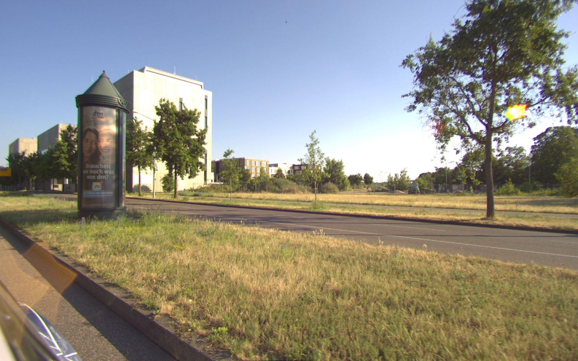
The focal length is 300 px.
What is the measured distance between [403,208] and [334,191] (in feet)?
148

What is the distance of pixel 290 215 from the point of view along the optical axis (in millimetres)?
17951

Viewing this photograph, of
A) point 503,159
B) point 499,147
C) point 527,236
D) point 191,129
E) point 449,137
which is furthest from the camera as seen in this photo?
point 191,129

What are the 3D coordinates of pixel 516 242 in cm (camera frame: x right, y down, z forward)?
(646, 172, 837)

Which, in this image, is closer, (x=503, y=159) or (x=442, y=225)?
(x=442, y=225)

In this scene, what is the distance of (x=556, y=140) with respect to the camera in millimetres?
67487

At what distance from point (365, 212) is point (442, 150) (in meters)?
6.27

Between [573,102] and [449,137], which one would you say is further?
[449,137]

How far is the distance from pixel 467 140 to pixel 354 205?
10395 millimetres

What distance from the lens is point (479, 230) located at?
454 inches

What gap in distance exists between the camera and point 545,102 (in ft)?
42.3

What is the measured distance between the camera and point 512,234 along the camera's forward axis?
10428 mm

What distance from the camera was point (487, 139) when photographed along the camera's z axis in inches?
619

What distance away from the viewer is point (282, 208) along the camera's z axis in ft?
71.0

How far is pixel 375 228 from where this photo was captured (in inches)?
453

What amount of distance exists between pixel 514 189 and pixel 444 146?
38964 millimetres

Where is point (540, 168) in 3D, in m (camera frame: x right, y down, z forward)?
(57.86, -2.52, 67.87)

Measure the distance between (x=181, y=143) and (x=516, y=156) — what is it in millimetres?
86480

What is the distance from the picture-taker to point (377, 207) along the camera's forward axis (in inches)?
831

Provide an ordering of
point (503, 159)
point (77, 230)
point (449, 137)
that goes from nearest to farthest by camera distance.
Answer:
1. point (77, 230)
2. point (503, 159)
3. point (449, 137)

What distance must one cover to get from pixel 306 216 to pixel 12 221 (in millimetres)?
12515

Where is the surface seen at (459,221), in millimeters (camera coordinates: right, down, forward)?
(7911, 1867, 13597)

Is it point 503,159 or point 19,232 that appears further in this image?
point 503,159
